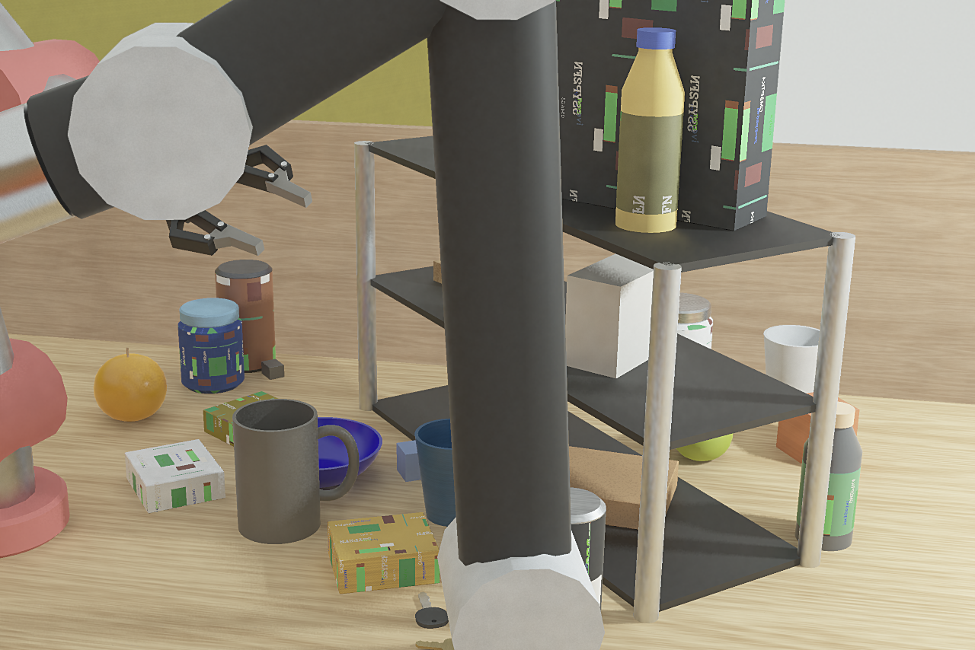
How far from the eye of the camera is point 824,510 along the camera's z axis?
1160 millimetres

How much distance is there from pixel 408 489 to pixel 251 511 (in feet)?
0.567

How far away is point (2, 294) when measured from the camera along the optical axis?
1.999m

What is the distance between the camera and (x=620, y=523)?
1224mm

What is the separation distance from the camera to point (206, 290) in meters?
1.943

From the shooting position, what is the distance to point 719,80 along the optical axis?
106.5 cm

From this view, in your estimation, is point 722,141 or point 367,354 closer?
point 722,141

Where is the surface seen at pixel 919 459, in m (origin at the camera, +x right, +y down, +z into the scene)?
(0.444, 0.138, 1.390)

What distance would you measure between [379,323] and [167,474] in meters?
0.681

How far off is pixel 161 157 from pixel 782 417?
58.2 centimetres

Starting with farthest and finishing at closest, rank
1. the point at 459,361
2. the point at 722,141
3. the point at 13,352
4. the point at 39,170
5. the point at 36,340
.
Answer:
1. the point at 36,340
2. the point at 13,352
3. the point at 722,141
4. the point at 459,361
5. the point at 39,170

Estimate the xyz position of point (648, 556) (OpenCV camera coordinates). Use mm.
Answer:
(127, 182, 1067)

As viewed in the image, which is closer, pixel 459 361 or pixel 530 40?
pixel 530 40

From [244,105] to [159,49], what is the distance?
55 mm

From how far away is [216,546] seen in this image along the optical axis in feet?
3.923

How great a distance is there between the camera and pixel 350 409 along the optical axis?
149.0 cm

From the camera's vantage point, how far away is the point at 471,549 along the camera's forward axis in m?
0.875

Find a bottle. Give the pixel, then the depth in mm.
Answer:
(650, 136), 1059 mm
